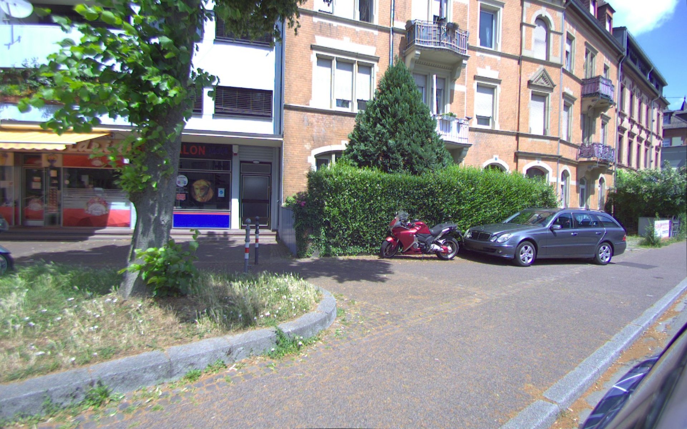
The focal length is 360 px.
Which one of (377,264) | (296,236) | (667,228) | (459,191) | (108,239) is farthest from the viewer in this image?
(667,228)

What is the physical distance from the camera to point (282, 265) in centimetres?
769

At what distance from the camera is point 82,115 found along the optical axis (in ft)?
11.4

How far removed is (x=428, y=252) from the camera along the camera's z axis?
30.0 feet

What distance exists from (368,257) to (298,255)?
69.6 inches

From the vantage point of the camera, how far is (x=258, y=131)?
13448 mm

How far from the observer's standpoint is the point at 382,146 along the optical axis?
33.9 ft

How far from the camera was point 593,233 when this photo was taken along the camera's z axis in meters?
9.50

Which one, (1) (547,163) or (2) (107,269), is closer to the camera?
(2) (107,269)

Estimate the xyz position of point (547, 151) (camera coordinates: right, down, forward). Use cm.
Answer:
(978, -264, 1661)

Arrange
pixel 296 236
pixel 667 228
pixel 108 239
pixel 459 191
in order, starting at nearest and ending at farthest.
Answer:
pixel 296 236 → pixel 459 191 → pixel 108 239 → pixel 667 228

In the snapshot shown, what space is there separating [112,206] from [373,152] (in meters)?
9.56

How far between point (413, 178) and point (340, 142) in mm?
4447

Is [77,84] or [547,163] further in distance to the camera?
[547,163]

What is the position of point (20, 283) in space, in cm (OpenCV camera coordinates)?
(-376, 83, 419)

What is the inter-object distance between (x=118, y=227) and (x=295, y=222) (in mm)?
8041

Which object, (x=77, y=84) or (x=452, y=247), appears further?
(x=452, y=247)

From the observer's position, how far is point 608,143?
72.8 ft

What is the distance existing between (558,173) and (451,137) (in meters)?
7.04

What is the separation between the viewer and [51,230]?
11986 millimetres

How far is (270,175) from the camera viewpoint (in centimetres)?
1399

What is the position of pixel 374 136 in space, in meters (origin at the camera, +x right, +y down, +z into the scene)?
(1.04, -2.10, 10.47)

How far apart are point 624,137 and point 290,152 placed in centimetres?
2464
